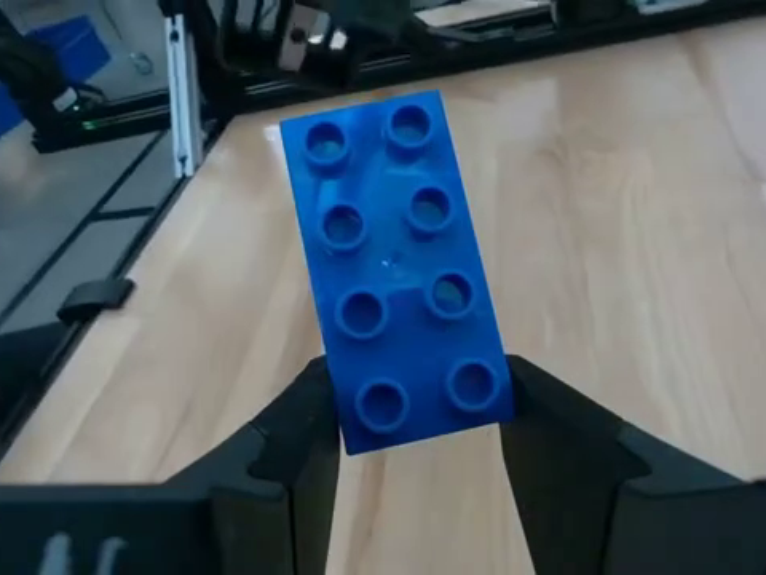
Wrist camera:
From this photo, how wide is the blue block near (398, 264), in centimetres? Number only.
3.2
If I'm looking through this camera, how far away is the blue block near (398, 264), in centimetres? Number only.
9.7
